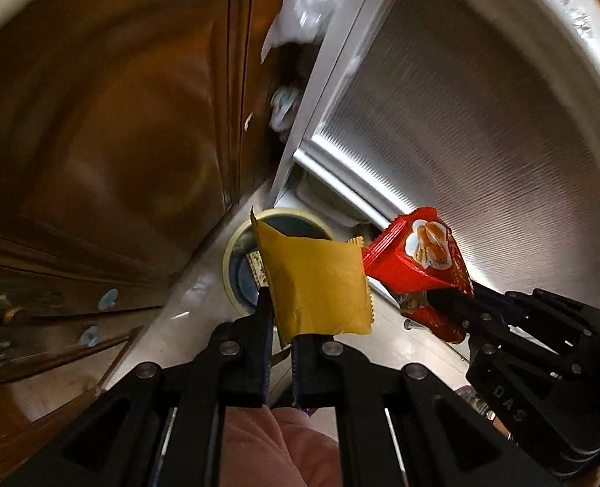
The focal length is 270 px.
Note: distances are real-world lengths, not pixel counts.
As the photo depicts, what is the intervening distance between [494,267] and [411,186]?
6.91 inches

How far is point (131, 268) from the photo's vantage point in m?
0.33

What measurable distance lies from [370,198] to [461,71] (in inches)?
9.04

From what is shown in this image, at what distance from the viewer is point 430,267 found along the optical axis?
6.37 inches

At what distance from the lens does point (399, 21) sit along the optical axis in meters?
0.15

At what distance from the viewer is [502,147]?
0.19m

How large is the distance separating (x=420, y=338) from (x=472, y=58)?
856 millimetres

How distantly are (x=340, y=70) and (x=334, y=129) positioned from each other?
96mm

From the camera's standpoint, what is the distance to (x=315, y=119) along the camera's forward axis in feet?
1.03

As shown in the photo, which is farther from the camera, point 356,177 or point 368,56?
point 356,177

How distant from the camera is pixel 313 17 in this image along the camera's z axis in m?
0.17

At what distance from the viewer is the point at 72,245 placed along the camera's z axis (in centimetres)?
17.2

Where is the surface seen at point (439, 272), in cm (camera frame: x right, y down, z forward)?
(9.1, 2.0, 16.0)

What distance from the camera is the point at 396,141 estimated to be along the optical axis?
277 millimetres

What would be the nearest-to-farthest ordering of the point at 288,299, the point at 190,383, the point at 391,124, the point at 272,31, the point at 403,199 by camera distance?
the point at 190,383, the point at 288,299, the point at 272,31, the point at 391,124, the point at 403,199

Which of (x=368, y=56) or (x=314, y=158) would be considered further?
(x=314, y=158)

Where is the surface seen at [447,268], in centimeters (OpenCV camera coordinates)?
(9.7, 1.8, 16.0)

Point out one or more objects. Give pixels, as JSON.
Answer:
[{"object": "ribbed frosted-glass door", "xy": [489, 129]}, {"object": "brown wooden cabinet door", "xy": [113, 129]}]
